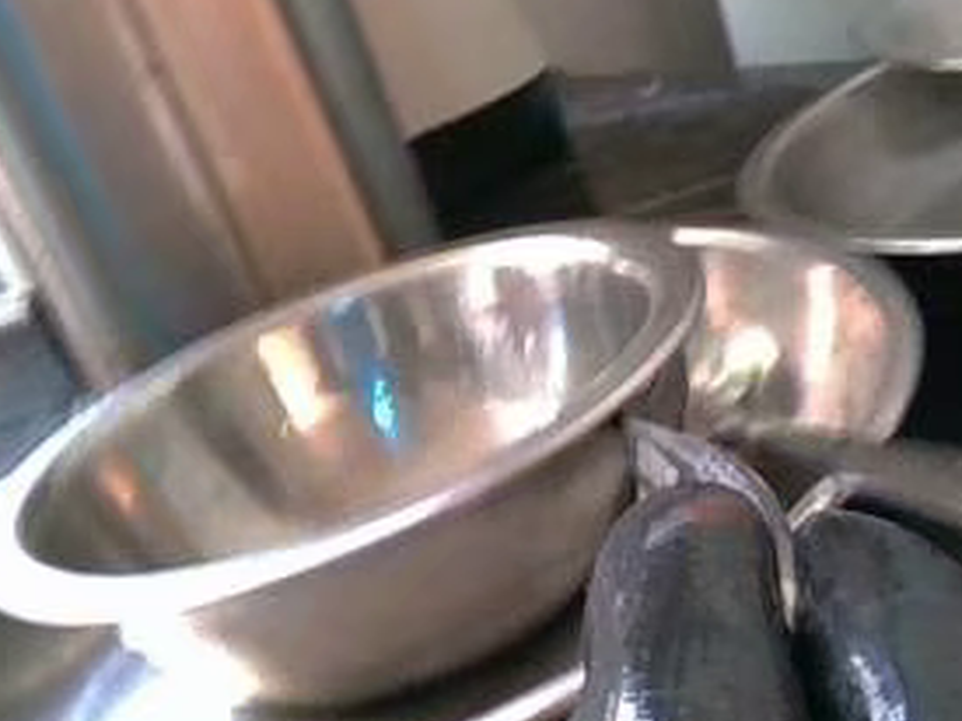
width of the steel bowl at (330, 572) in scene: 9.3 cm
